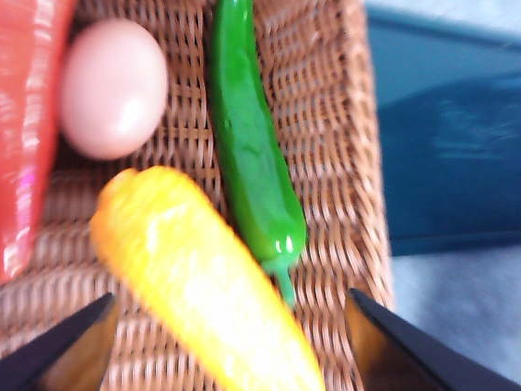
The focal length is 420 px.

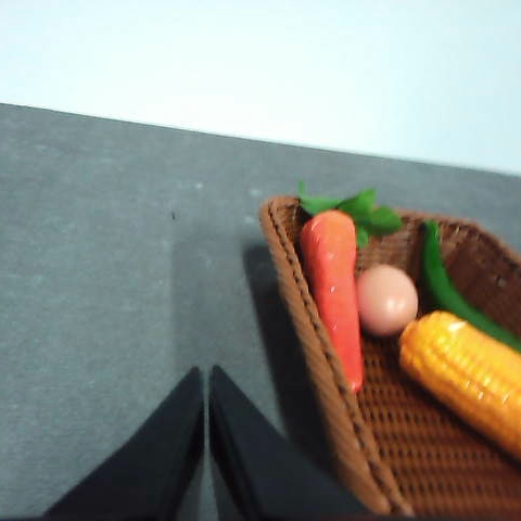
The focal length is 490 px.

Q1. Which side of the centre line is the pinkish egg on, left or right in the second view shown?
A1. right

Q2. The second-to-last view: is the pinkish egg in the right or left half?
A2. left

